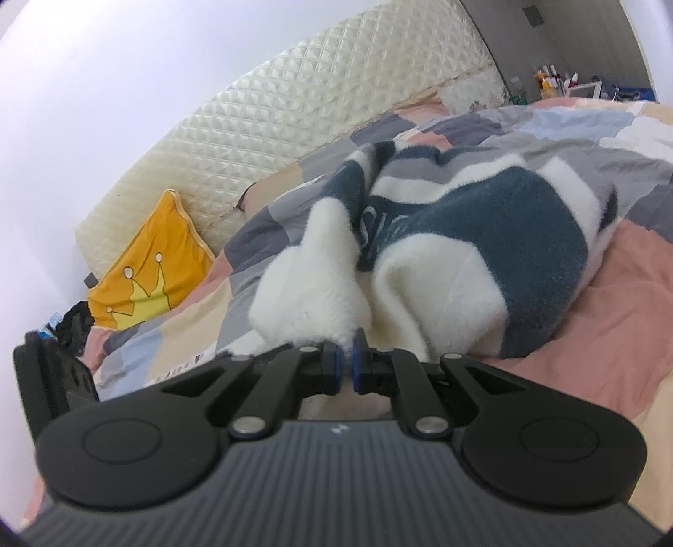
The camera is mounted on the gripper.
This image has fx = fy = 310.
- quick q: the bed @ <610, 286> farther from cam than the quilted cream headboard @ <295, 105>? (Y/N)
- N
- How much distance separates the camera from the yellow crown cushion @ <147, 278>? (in centimetres) Tell me briefly.
- Roughly 90.5 cm.
- How much more distant from the viewpoint is the point at <197, 135> than the point at <306, 217>? (in centimetres) Tell me briefly.
- I'd say 25.3 cm.
- Give the depth of the point at <535, 309> relative to the camera. (in centimetres) Tell me briefly.
- Its depth is about 17.7 cm.
